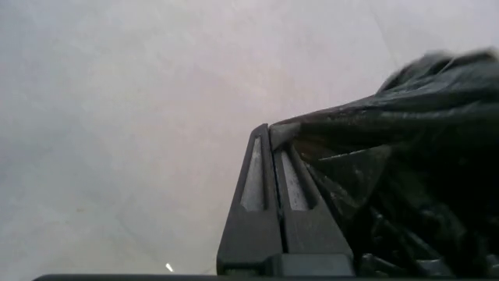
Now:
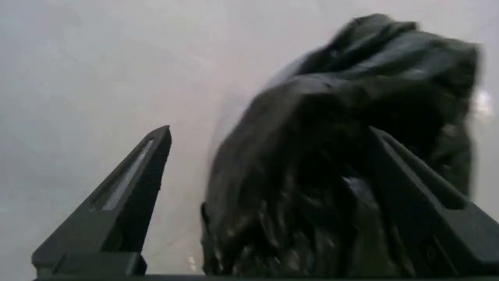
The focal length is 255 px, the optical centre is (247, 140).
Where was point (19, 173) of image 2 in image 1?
[67, 181]
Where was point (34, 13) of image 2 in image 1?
[100, 34]
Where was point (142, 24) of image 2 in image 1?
[193, 46]
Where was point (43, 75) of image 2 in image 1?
[99, 90]
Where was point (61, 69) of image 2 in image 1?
[115, 85]
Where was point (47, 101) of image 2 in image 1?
[100, 115]
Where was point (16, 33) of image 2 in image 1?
[83, 52]
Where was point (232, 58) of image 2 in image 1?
[279, 83]
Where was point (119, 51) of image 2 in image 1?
[169, 71]
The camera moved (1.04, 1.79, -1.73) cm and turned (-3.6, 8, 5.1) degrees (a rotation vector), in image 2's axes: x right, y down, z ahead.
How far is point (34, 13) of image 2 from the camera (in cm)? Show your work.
In image 1: (100, 34)
Lens distortion: small
With the camera's turn undone = (100, 34) rotated by (3.6, -8, -5.1) degrees = (31, 20)
Parallax in y = 20 - 13 = 7 px, too small to triangulate
Depth by eye ~ 36.7 cm
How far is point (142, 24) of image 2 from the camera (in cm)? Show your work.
In image 1: (193, 46)
Lens distortion: small
With the camera's turn undone = (193, 46) rotated by (3.6, -8, -5.1) degrees = (143, 30)
Parallax in y = 30 - 24 = 6 px, too small to triangulate
Depth by eye ~ 40.1 cm
